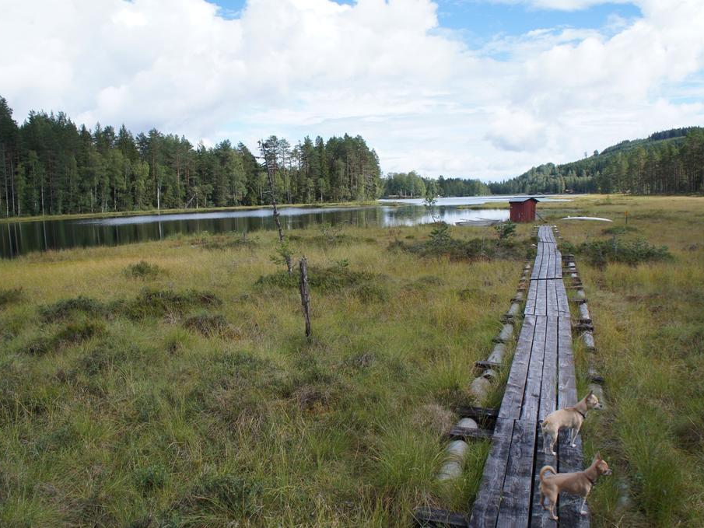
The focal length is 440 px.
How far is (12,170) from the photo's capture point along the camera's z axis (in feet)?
238

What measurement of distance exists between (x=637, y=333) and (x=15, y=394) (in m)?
9.02

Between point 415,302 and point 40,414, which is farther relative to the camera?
point 415,302

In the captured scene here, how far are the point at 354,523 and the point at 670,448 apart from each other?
2.92 meters

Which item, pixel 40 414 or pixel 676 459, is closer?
pixel 676 459

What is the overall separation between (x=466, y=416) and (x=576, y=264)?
40.9 ft

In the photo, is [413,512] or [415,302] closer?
[413,512]

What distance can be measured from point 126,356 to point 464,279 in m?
9.03

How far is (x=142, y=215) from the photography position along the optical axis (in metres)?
77.0

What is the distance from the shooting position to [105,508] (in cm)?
354

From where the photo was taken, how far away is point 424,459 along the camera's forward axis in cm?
381

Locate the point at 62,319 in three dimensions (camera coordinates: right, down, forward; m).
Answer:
(-6.03, 1.17, 9.42)

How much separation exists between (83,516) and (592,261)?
1584cm

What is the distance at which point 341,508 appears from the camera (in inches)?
135

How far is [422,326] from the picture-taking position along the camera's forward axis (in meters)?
8.15

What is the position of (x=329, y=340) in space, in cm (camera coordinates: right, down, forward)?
(-38, 129, 752)

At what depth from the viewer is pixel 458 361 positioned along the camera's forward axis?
597 cm

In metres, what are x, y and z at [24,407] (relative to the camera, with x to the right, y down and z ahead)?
(-3.67, 1.62, 5.08)

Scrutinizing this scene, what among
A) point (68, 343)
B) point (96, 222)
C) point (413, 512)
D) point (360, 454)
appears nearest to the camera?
point (413, 512)

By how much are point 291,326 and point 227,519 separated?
528 centimetres

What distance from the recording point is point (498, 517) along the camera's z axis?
3.19 metres

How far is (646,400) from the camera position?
4957 millimetres

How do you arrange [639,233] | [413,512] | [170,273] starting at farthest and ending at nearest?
[639,233] > [170,273] > [413,512]
